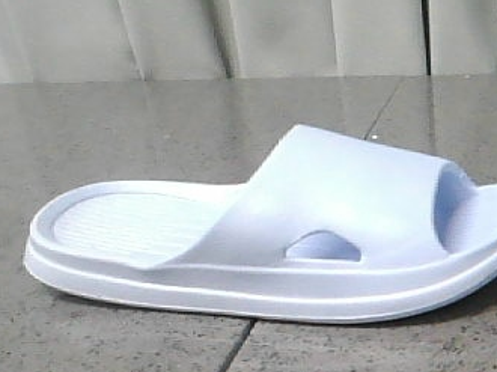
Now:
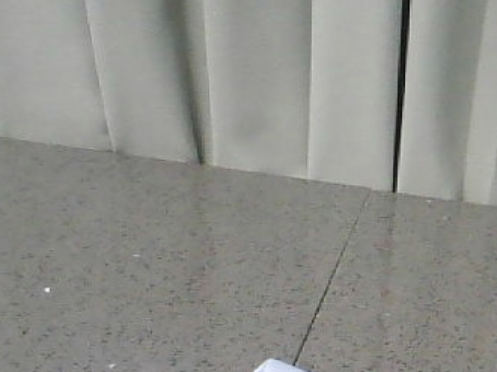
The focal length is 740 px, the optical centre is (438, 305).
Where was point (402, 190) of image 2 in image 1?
[438, 72]
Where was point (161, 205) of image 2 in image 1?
[191, 105]
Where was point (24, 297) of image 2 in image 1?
[53, 172]
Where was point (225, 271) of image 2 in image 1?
[257, 138]
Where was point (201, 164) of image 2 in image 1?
[229, 78]
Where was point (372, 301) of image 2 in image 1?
[415, 141]
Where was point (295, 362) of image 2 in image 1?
hidden
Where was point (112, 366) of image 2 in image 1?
hidden
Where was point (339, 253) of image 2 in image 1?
[376, 116]
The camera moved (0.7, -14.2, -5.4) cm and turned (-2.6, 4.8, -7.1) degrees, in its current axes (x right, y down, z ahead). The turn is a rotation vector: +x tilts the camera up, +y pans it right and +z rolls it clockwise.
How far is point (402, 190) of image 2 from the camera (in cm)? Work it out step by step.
Match in image 1: (438, 72)
Lens distortion: small
Corrected for the turn = (438, 72) rotated by (2.6, -4.8, 7.1) degrees = (407, 32)
Parallax in y = 32 − 190 = -158 px
Pixels from centre = 32 − 305 = -273 px
Depth = (focal length × move down − pixels from centre × move ahead) / parallax = (740 × (-14.2) − (-273) × (-5.4)) / (-158) = (-10508 − 1474.2) / (-158) = -11982.2 / (-158) = 75.8 cm
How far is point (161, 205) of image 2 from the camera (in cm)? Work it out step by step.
Match in image 1: (191, 105)
Lens distortion: small
Corrected for the turn = (191, 105) rotated by (2.6, -4.8, 7.1) degrees = (146, 27)
Parallax in y = 27 − 205 = -178 px
Pixels from centre = 27 − 305 = -278 px
Depth = (focal length × move down − pixels from centre × move ahead) / parallax = (740 × (-14.2) − (-278) × (-5.4)) / (-178) = (-10508 − 1501.2) / (-178) = -12009.2 / (-178) = 67.5 cm
